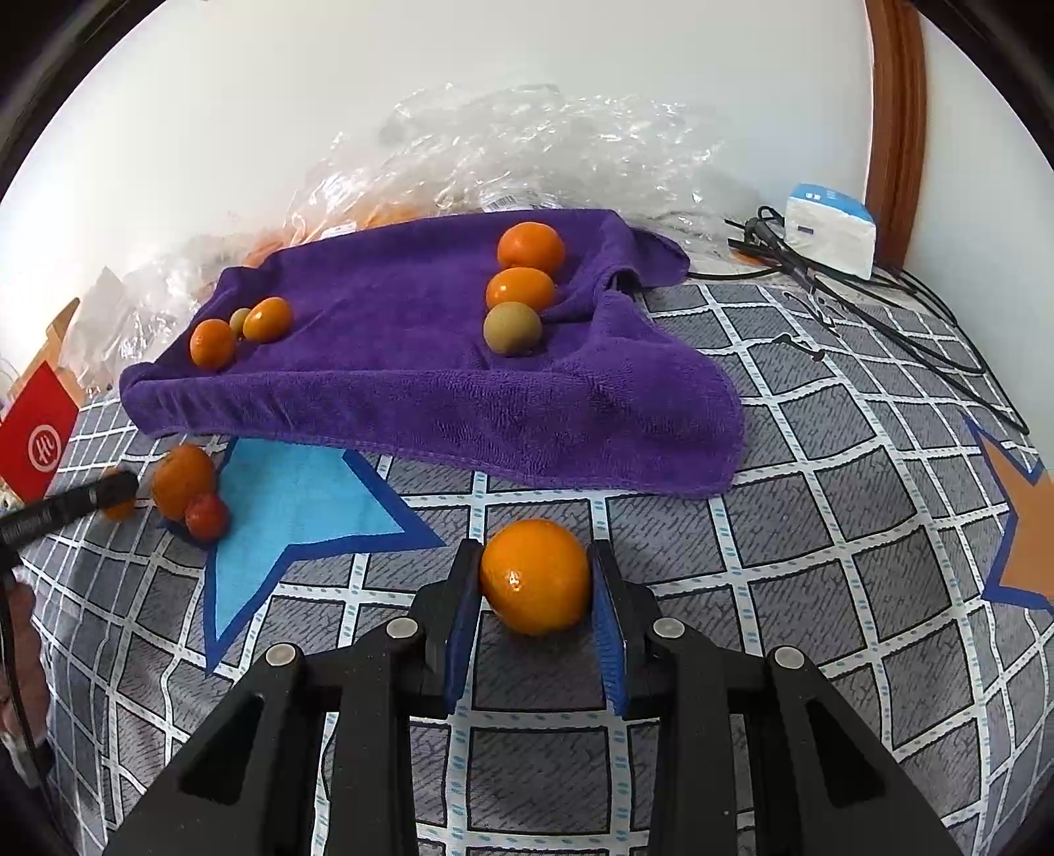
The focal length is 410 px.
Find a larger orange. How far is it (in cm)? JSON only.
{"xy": [532, 569], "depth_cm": 10.0}
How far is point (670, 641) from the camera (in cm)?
7.2
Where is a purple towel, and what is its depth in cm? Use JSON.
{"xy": [525, 414], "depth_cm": 13.5}
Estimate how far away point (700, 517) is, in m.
0.130
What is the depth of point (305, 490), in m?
0.158
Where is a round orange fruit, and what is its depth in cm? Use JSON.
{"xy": [528, 245], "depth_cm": 22.1}
